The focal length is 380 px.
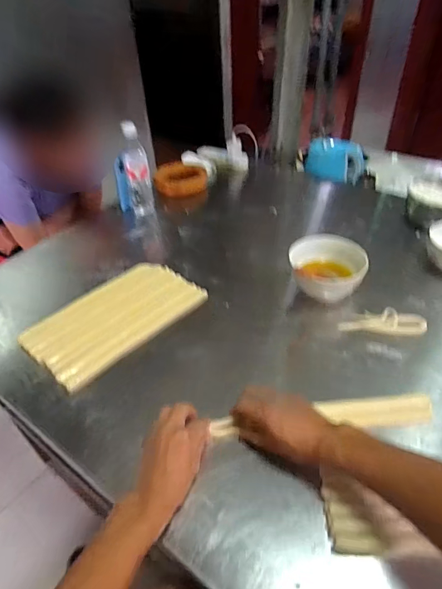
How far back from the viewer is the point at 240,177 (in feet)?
4.419

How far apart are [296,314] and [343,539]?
417 mm

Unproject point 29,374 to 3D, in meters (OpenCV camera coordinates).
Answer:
(-0.337, 0.142, 0.675)

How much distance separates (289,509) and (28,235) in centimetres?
114.5

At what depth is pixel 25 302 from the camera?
0.851m

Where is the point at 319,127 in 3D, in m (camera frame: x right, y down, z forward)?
(0.485, -0.825, 1.889)

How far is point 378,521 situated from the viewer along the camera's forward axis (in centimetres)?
45.2

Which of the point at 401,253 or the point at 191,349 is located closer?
the point at 191,349

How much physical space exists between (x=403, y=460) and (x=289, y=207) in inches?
45.95

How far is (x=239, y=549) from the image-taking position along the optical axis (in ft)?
1.515

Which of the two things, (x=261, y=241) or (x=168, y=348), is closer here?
(x=168, y=348)

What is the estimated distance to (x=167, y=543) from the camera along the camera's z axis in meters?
0.471

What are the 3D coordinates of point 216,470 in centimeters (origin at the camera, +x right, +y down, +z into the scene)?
(-0.6, 24.7, 53.8)

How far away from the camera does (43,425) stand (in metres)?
0.611

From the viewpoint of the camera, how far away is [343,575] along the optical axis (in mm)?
435

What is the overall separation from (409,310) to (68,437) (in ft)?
2.214

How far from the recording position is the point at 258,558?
1.487 feet

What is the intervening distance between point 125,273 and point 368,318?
53.7 cm

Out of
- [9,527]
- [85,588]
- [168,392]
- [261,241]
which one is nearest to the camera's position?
[85,588]

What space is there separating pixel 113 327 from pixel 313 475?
1.497ft

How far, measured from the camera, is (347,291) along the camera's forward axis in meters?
0.765

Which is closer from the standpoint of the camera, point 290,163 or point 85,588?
point 85,588

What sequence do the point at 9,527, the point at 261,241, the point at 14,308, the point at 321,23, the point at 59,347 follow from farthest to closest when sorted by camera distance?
the point at 321,23 > the point at 9,527 > the point at 261,241 > the point at 14,308 > the point at 59,347
